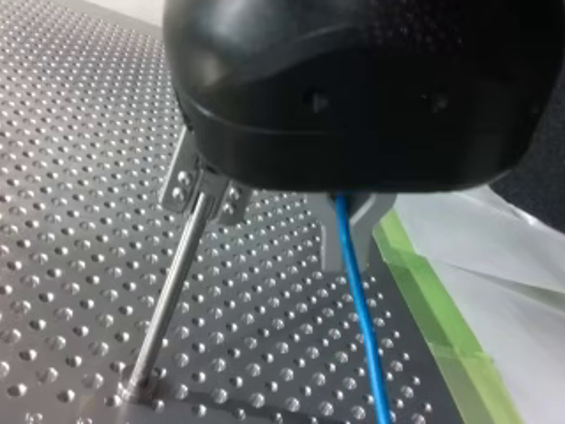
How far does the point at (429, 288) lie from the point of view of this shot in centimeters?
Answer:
approximately 43.9 centimetres
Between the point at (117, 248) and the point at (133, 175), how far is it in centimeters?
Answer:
approximately 9.4 centimetres
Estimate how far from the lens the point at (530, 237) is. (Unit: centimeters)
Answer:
approximately 67.3 centimetres
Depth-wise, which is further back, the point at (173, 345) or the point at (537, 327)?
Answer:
the point at (537, 327)
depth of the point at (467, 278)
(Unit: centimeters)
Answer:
approximately 48.3 centimetres
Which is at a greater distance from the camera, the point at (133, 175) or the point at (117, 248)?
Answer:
the point at (133, 175)
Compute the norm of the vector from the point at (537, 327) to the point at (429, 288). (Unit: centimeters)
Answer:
approximately 10.8 centimetres
